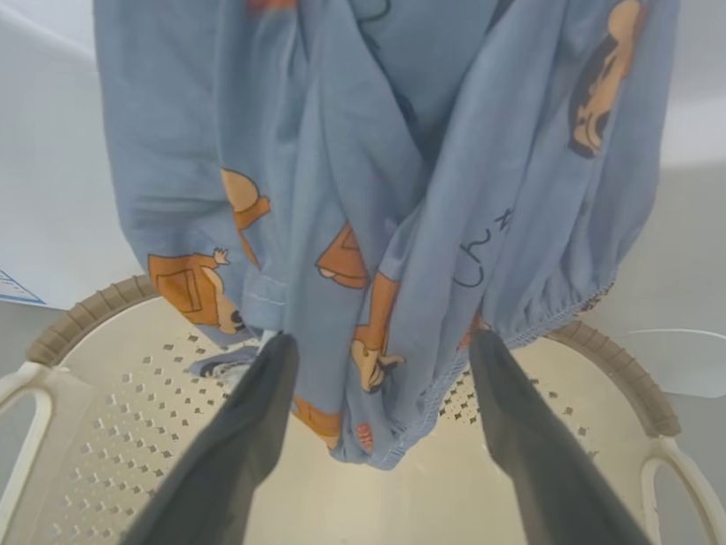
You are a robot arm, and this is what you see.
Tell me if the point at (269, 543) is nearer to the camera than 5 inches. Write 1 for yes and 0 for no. 0
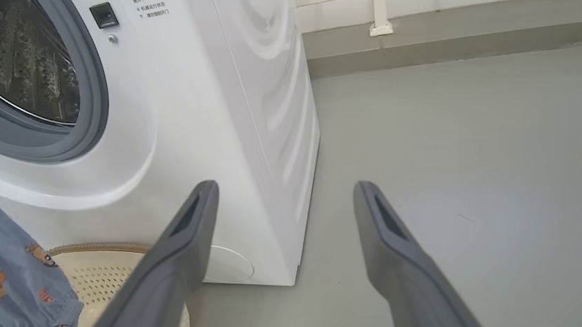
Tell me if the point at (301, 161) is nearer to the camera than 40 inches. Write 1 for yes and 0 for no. 1
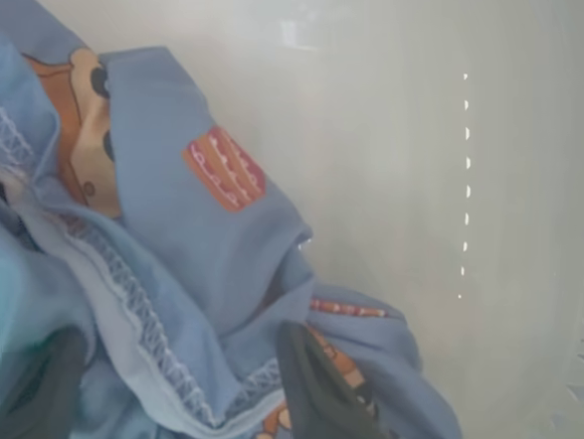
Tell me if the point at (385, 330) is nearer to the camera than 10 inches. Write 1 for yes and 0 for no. 1
